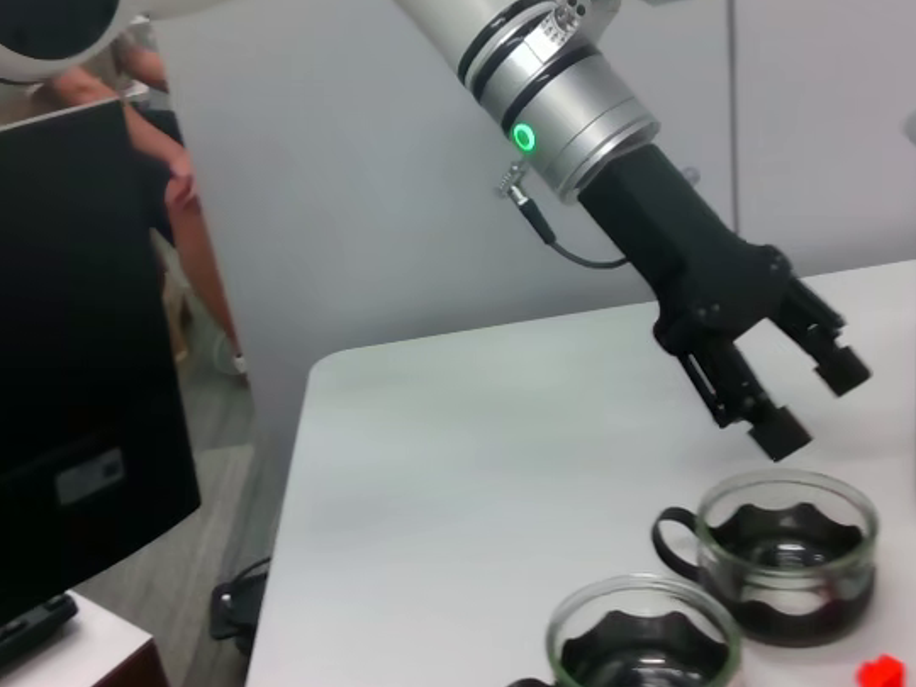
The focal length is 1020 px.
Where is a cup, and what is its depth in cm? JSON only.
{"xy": [787, 536], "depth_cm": 47.7}
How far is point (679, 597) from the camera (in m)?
0.43
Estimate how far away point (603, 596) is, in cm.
43.7
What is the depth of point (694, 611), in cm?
42.6
